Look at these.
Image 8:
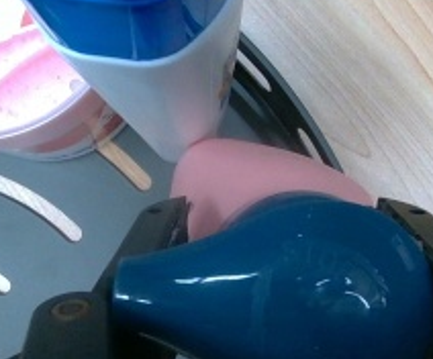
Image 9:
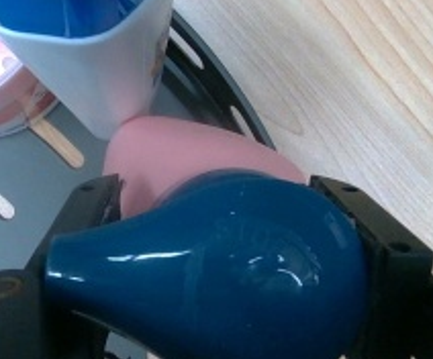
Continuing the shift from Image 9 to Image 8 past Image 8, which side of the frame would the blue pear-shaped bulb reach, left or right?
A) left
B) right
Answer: B)
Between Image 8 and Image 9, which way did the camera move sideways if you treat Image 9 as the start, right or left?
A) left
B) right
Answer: A)
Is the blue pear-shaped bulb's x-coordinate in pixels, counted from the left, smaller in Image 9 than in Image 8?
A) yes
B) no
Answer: A)
